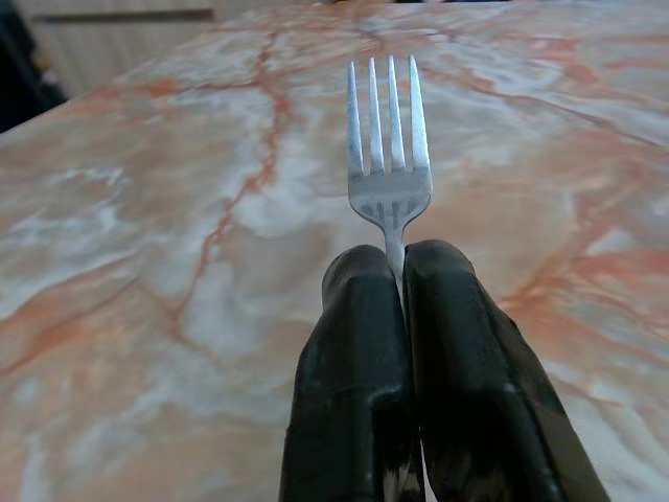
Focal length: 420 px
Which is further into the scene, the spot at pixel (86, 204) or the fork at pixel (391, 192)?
the spot at pixel (86, 204)

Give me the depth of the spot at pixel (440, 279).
7.6 cm

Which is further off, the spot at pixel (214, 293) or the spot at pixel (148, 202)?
the spot at pixel (148, 202)

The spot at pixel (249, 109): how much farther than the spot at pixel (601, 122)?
8.6 cm

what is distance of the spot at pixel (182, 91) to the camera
43.9 cm

